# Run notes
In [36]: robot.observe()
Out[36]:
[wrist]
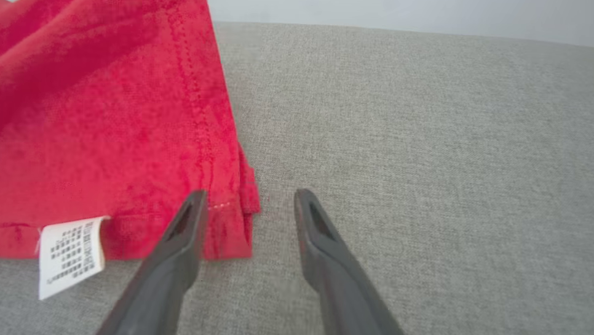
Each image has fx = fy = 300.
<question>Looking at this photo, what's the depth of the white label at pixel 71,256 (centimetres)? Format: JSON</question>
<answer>{"estimate_cm": 9.7}</answer>
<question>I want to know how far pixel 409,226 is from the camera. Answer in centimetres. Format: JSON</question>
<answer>{"estimate_cm": 14.0}</answer>
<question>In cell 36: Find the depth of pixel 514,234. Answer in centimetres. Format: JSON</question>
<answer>{"estimate_cm": 14.2}</answer>
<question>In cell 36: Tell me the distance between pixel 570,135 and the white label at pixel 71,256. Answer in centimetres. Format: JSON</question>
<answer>{"estimate_cm": 25.9}</answer>
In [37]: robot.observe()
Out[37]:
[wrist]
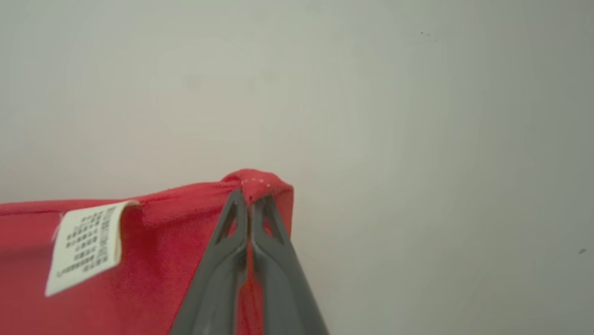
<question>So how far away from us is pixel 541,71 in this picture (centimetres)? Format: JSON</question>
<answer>{"estimate_cm": 23.1}</answer>
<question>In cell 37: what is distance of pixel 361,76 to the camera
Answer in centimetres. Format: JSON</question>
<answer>{"estimate_cm": 23.7}</answer>
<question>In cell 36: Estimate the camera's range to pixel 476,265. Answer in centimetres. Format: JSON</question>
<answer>{"estimate_cm": 13.2}</answer>
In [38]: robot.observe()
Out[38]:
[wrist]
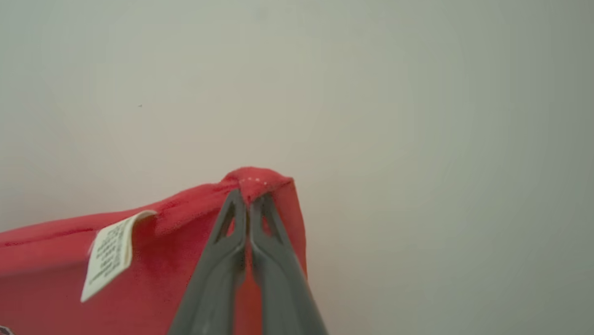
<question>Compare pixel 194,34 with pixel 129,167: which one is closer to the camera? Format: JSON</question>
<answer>{"estimate": "pixel 194,34"}</answer>
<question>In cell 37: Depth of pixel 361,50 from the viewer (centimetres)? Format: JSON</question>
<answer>{"estimate_cm": 23.1}</answer>
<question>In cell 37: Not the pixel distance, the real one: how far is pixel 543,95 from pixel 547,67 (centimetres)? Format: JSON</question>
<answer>{"estimate_cm": 2.0}</answer>
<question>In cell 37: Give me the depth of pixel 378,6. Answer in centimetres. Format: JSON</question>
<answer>{"estimate_cm": 22.4}</answer>
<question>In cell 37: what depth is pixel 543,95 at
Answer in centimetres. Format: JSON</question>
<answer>{"estimate_cm": 23.7}</answer>
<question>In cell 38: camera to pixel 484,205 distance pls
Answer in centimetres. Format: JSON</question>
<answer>{"estimate_cm": 21.7}</answer>
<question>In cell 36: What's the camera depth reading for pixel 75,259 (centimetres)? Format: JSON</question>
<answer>{"estimate_cm": 9.6}</answer>
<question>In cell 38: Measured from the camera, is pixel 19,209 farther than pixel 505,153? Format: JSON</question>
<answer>{"estimate": true}</answer>
